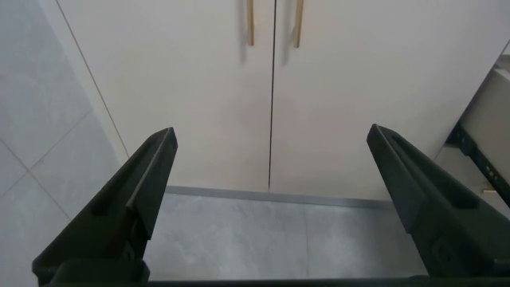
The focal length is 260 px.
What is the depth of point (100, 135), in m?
0.681
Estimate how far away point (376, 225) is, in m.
0.854
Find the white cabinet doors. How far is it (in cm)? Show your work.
Location: (319, 96)
Endpoints: (273, 100), (469, 100)
Size in the image = 469 - 273 = 196 px
True size ≈ 40.1 cm
Distance = focal length · true size / size in the image = 260 · 40.1 / 196 = 53.2 cm
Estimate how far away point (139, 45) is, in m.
0.523
